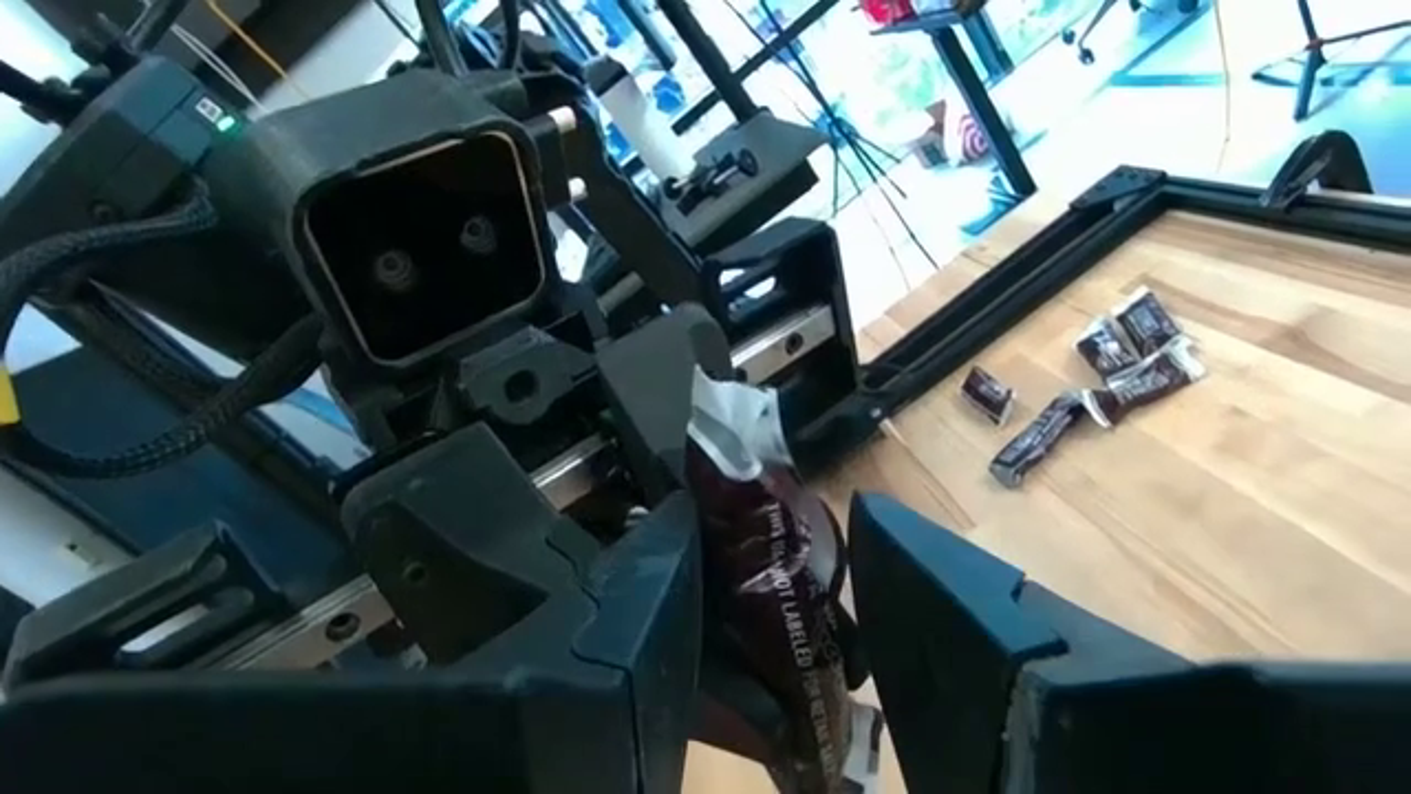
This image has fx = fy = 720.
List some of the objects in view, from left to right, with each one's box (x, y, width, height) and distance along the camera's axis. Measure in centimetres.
- black metal frame: [794, 143, 617, 327]; 64.3 cm
- black tripod: [1252, 0, 159, 121]; 219.8 cm

